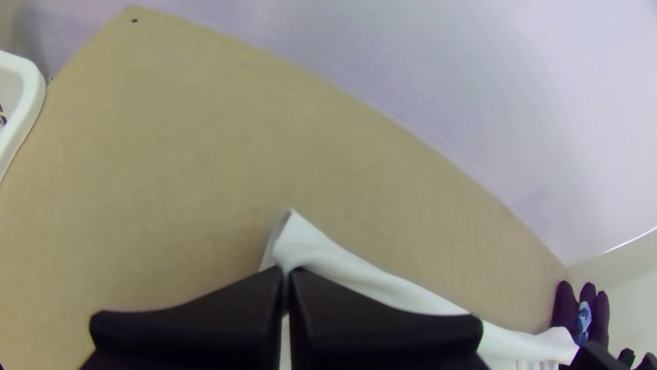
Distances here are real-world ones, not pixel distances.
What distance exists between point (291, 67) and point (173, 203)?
0.18 m

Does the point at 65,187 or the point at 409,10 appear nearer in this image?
the point at 65,187

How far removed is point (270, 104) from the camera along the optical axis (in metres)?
0.24

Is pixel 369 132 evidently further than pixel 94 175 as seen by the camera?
Yes

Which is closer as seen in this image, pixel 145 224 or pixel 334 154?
pixel 145 224

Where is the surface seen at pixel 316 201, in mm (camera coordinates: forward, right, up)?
(221, -10, -12)

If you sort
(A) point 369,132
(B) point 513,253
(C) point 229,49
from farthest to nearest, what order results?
(B) point 513,253
(A) point 369,132
(C) point 229,49

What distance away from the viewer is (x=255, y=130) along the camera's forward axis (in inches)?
8.55

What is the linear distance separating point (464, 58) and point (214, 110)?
0.34 meters

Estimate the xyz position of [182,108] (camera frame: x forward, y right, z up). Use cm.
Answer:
(19.1, -10.9, 6.0)

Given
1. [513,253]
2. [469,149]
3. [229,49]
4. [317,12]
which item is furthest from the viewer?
[469,149]

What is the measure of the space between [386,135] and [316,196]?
4.82 inches

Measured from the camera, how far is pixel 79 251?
11.8 centimetres

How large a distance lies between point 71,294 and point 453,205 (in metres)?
0.37

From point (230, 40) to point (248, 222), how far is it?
185 mm

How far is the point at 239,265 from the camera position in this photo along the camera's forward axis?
171mm

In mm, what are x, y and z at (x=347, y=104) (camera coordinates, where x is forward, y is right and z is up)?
(287, 21, 83)

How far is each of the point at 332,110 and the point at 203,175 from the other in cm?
14.4

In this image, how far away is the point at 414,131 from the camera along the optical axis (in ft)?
1.55

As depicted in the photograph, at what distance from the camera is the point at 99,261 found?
4.88 inches

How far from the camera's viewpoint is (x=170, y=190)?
165 millimetres

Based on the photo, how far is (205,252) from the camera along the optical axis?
0.16 meters

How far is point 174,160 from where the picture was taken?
0.17 m
